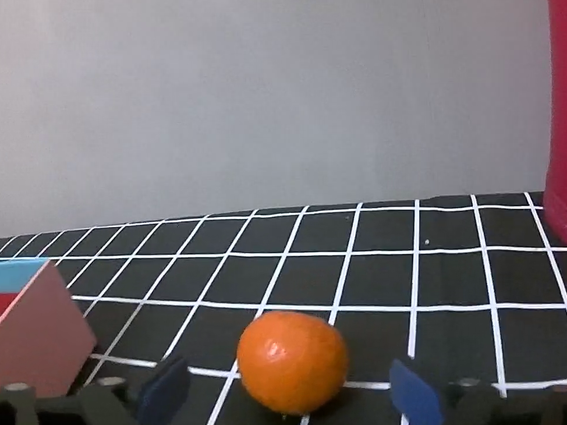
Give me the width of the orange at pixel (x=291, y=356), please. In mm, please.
That'd be about 40mm.
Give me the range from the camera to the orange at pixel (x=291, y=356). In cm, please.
Roughly 14.7cm.
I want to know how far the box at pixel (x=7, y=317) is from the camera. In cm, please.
Close to 16.0cm.
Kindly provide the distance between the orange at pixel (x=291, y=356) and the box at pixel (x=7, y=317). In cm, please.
Roughly 12.6cm in a straight line.
